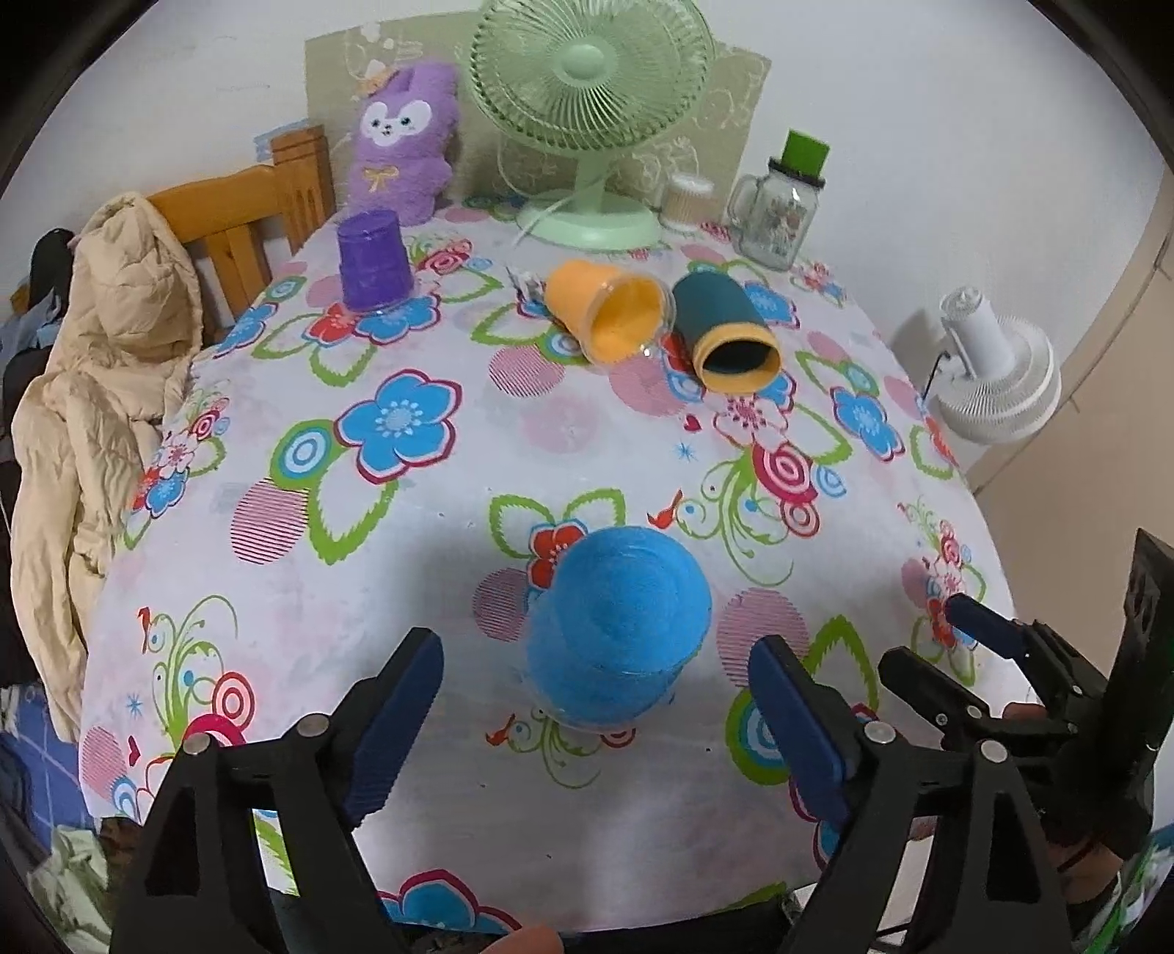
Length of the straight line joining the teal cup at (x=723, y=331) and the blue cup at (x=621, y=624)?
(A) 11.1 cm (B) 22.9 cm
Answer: B
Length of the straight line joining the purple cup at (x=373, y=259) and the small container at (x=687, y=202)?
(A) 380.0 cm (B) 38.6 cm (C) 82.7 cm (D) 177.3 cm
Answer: B
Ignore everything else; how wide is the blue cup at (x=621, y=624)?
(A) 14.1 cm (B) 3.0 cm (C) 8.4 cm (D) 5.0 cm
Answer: D
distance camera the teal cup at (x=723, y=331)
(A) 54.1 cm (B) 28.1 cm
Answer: B
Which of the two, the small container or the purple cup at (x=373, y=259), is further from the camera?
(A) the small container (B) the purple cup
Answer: A
